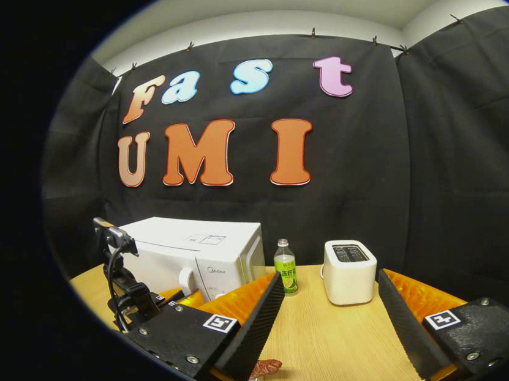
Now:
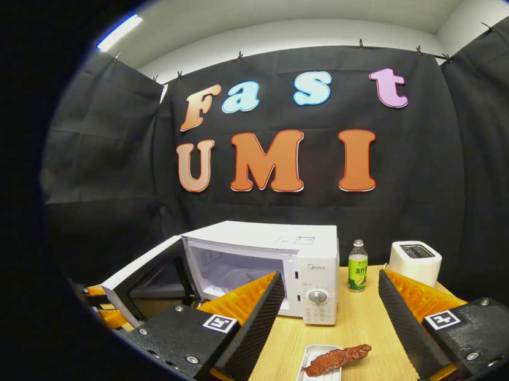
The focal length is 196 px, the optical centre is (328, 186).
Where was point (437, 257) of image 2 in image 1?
[371, 260]
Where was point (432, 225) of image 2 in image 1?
[373, 223]
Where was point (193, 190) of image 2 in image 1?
[131, 185]
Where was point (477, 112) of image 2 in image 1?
[429, 104]
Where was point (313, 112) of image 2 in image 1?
[249, 101]
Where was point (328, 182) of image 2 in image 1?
[260, 175]
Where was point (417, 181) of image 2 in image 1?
[356, 175]
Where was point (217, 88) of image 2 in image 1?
[162, 78]
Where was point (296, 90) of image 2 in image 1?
[234, 79]
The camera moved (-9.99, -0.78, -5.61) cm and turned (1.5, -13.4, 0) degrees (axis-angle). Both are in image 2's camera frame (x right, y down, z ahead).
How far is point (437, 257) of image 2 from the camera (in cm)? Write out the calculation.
Match in image 1: (371, 260)
Lens distortion: too large to triangulate
Depth ≈ 45.6 cm
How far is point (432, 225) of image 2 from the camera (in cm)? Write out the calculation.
Match in image 1: (373, 223)
Lens distortion: too large to triangulate
Depth ≈ 81.7 cm
